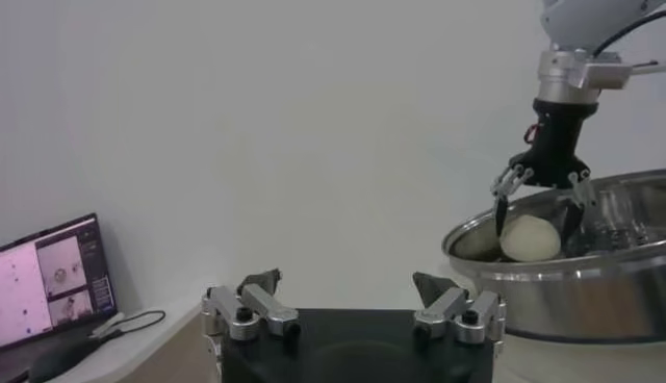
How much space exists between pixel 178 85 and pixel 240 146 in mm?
206

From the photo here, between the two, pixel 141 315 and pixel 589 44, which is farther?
pixel 141 315

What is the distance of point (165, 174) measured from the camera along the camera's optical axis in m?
0.81

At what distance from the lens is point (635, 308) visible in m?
0.26

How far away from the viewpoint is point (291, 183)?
2.535ft

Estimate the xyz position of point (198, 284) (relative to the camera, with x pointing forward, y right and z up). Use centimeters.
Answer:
(81.4, -32.1, -20.8)

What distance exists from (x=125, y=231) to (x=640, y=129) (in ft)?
3.76

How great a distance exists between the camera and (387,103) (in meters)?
0.73

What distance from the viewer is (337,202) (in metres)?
0.76

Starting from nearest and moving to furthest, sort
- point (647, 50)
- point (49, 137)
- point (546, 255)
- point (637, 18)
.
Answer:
point (637, 18) → point (546, 255) → point (647, 50) → point (49, 137)

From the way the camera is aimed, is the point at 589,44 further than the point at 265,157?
No

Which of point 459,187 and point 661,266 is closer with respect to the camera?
point 661,266

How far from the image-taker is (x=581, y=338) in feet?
0.94

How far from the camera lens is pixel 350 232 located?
760 millimetres

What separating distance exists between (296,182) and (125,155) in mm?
426

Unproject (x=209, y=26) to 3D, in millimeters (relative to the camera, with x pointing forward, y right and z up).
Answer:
(774, -280, 387)

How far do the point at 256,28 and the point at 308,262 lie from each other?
1.756ft

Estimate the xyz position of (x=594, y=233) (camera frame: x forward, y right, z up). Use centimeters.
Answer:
(47.9, 36.9, -5.1)

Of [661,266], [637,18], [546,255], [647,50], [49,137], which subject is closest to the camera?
[661,266]

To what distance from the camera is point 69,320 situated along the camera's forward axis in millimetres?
796

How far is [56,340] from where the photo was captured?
0.74 metres

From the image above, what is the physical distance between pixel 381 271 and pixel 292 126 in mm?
374

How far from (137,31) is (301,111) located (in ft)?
1.43
